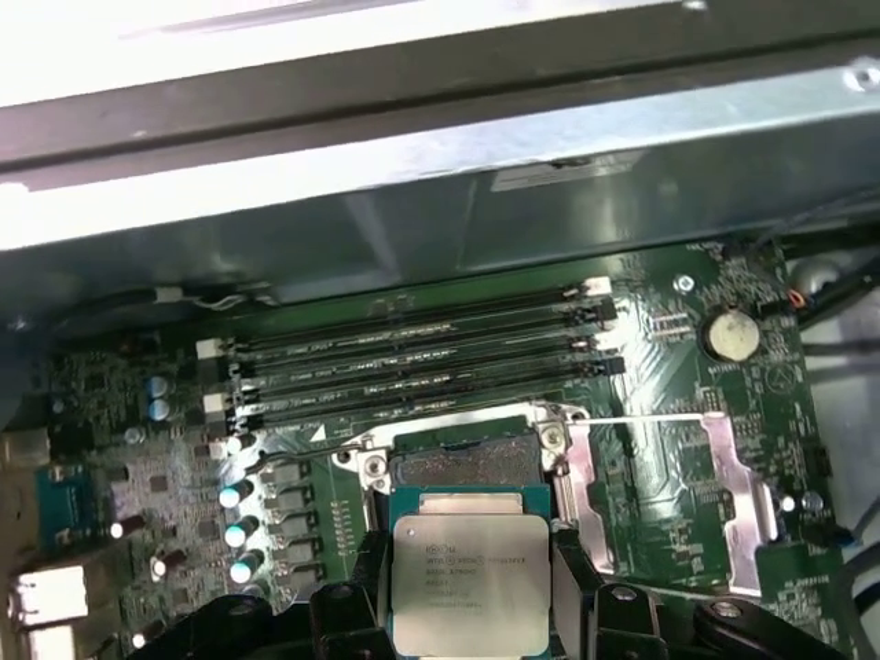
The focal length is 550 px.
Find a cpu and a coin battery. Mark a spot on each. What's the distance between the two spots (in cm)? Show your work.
Cpu: pixel (468, 585), depth ~ 14.8 cm
Coin battery: pixel (729, 334), depth ~ 21.4 cm
Difference in the image plane ~ 12.7 cm
Depth difference = 21.4 - 14.8 = 6.6 cm
Total distance = sqrt(difference in the image plane**2 + depth difference**2) = sqrt(12.7**2 + 6.6**2) = 14.3 cm
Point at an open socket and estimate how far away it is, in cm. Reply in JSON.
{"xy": [461, 461], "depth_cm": 21.4}
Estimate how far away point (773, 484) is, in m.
0.217
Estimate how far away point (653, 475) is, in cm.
21.7
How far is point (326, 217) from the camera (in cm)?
12.0
